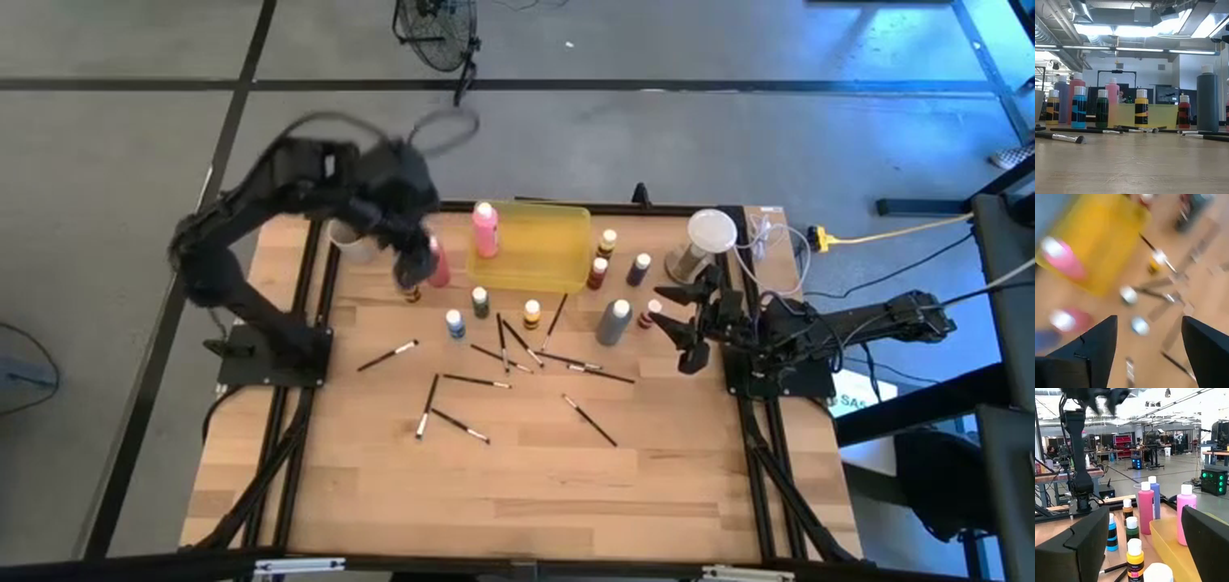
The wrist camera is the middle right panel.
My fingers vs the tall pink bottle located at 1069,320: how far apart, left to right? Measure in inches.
Roughly 4.7 in left for the tall pink bottle located at 1069,320.

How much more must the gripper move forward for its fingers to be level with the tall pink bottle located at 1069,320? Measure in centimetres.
Around 16.8 cm forward.

